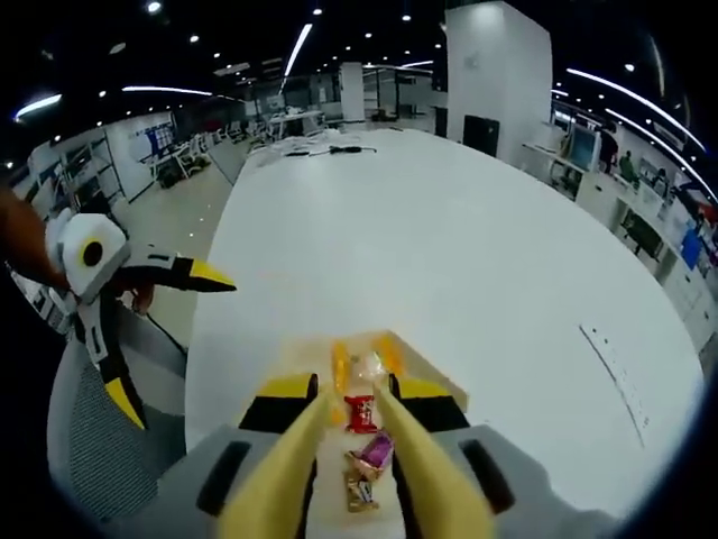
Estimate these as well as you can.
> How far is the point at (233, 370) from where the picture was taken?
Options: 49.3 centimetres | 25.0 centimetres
25.0 centimetres
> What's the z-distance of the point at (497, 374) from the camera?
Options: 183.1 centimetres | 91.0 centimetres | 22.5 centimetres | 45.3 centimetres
22.5 centimetres
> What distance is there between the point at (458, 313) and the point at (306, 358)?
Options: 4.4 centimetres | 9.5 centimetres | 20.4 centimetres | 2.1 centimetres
20.4 centimetres
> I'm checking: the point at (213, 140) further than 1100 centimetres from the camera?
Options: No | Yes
No
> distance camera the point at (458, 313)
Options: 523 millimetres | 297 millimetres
297 millimetres
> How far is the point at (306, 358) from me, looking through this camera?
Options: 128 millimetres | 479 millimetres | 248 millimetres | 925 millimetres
248 millimetres
